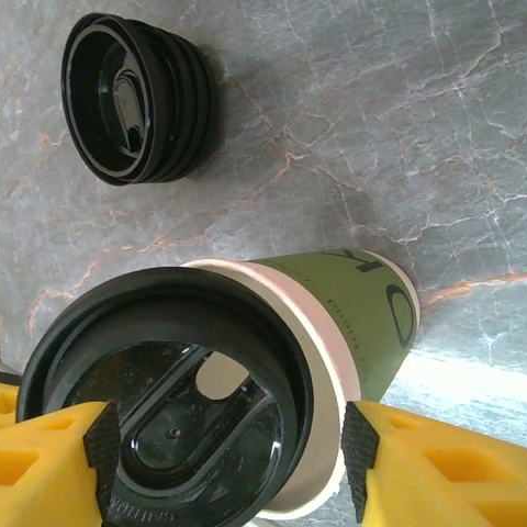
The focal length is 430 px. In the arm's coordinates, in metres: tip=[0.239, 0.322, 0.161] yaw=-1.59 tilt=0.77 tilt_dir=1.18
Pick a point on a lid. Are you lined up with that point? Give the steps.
Lid: pixel (169, 395)
Spot straight below the gripper: (304, 374)
Offset right in the image ≈ -0.031 m
Offset up in the image ≈ -0.009 m
Image right, in the arm's axes = (cos(yaw), sin(yaw)) = (cos(-1.59), sin(-1.59)) = (-0.019, -1.000)
Image up, in the arm's axes = (-sin(yaw), cos(yaw)) = (1.000, -0.019)
Move = offset right × image right + offset up × image up = -0.031 × (-0.019, -1.000) + (-0.009) × (1.000, -0.019) = (-0.008, 0.031) m
Target = tip + move = (0.239, 0.322) + (-0.008, 0.031) = (0.231, 0.353) m
Distance to move = √((-0.008)² + 0.031²) = 0.032 m
Lined up (within 0.02 m)? 0.032 ≥ 0.02, so no
